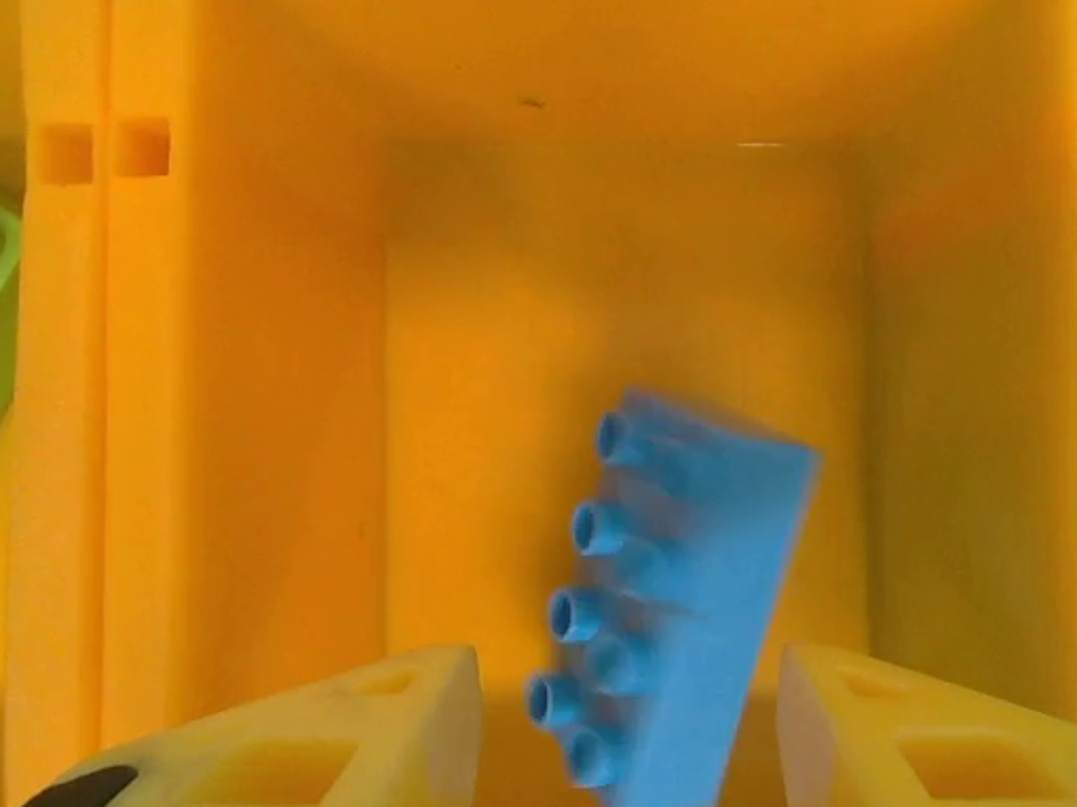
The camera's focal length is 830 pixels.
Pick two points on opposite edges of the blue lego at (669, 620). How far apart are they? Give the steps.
True span ≈ 3.5 cm
Edge pixels: (563, 588), (759, 648)
Span in the image = sqrt((759 - 563)^2 + (648 - 588)^2) = 205 px
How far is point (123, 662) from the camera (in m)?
0.091
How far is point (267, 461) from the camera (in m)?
0.113
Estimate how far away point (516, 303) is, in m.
0.168
